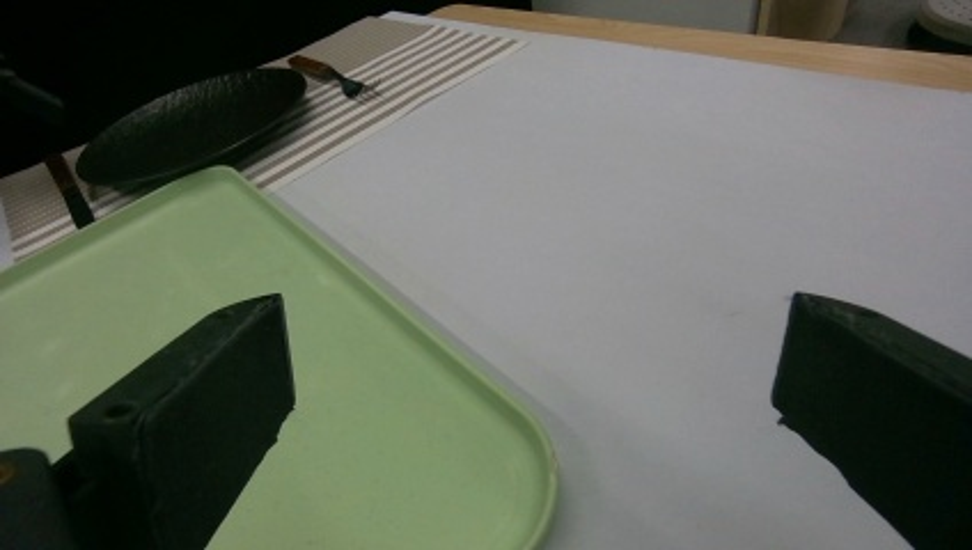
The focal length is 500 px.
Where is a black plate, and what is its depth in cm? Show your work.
Position in the image: (193, 131)
Opposite edges: (76, 168), (302, 92)
Size in pixels = √((302 − 76)² + (168 − 92)²) = 238 px
Actual size ≈ 20.3 cm
Distance = focal length × actual size / size in pixels = 500 × 20.3 / 238 = 42.6 cm
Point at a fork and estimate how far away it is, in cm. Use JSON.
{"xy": [356, 90], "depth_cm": 47.6}
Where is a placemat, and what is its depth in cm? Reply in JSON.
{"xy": [422, 58], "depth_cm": 51.0}
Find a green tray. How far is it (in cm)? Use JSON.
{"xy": [409, 464], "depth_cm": 18.6}
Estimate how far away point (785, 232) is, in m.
0.239
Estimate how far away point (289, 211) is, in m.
0.342
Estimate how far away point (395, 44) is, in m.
0.561
